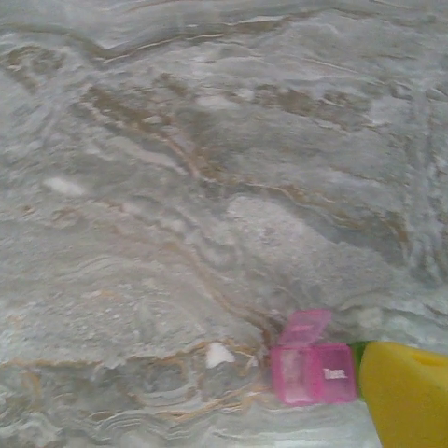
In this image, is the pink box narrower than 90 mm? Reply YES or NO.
YES
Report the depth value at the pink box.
roughly 270 mm
